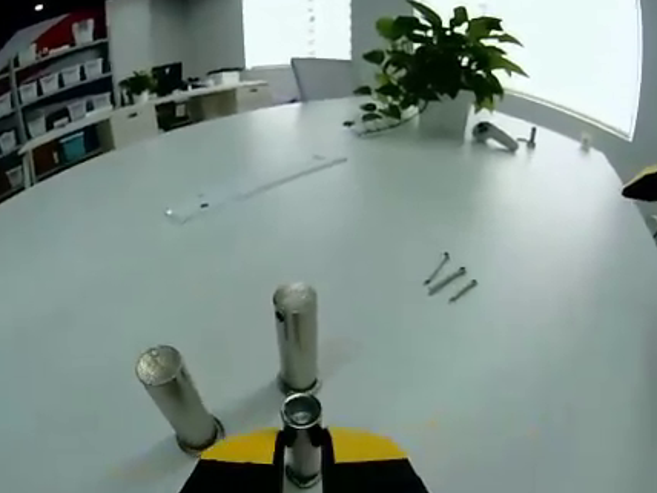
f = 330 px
Input: Which is nearer to us in this shot, the spot at pixel (184, 183) or the spot at pixel (442, 165)? Return JSON.
Output: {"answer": "spot at pixel (184, 183)"}
Input: I need to know: is the short upright silver metal pin at (301, 432) over 2.1 inches from the camera? Return JSON.
Output: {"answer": true}
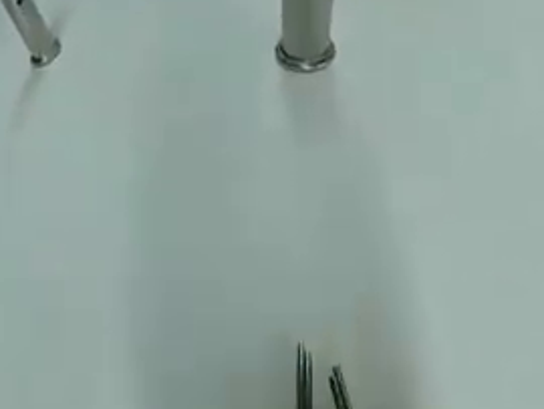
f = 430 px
Input: I need to know: is the spot at pixel (363, 11) over 16 inches from the camera? Return JSON.
Output: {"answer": false}
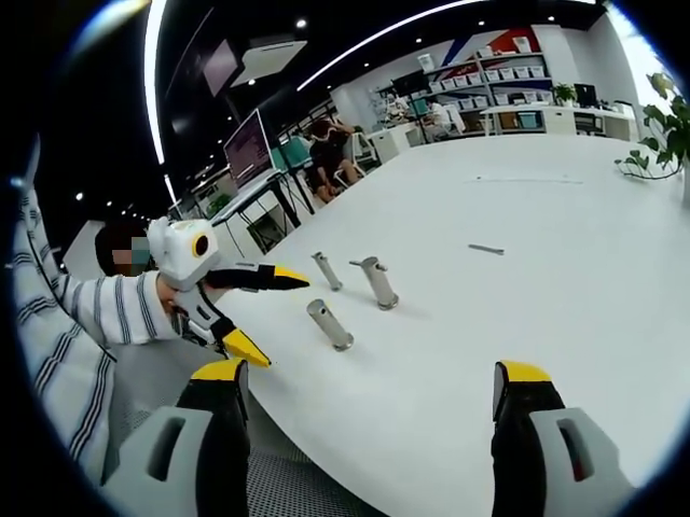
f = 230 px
Input: I need to know: is the loose cotter pin at (485, 248) over 20 inches from the camera? Return JSON.
Output: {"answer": false}
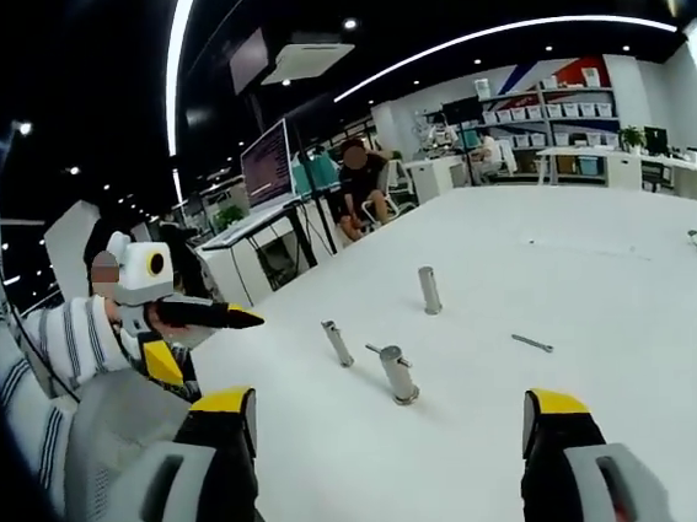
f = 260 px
Input: I need to know: is the loose cotter pin at (532, 343) over 20 inches from the camera? Return JSON.
Output: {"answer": false}
